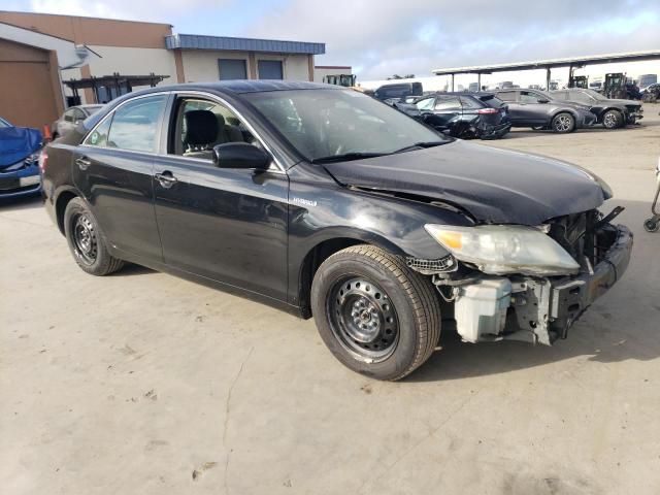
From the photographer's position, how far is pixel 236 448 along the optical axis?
2.57m

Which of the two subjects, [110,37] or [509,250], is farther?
[110,37]

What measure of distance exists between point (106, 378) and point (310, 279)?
138 centimetres

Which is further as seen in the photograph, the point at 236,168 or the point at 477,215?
the point at 236,168

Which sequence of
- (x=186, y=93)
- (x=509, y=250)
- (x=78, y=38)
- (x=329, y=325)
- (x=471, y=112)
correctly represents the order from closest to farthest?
(x=509, y=250), (x=329, y=325), (x=186, y=93), (x=471, y=112), (x=78, y=38)

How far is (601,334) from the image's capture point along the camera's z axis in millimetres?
3428

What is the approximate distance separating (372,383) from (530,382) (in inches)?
34.7

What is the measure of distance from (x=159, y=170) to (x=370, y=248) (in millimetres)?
1837

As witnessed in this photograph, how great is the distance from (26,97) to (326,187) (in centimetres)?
1898

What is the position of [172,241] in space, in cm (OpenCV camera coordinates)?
(-116, -4, 391)

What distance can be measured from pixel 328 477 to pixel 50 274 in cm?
398

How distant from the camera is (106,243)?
461cm

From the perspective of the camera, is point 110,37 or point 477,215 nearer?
point 477,215

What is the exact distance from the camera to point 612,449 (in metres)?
2.42

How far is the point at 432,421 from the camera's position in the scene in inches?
105

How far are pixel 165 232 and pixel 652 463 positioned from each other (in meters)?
3.26

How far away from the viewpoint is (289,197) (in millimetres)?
3113

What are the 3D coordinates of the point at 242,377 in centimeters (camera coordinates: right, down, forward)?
(-52, 78, 317)

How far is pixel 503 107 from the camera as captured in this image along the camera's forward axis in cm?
1661

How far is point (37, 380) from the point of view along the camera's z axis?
128 inches

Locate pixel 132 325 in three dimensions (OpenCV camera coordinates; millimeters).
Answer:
(-1473, 581, 3938)

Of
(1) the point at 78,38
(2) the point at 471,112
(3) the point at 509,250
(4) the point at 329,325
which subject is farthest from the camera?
(1) the point at 78,38

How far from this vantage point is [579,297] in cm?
260
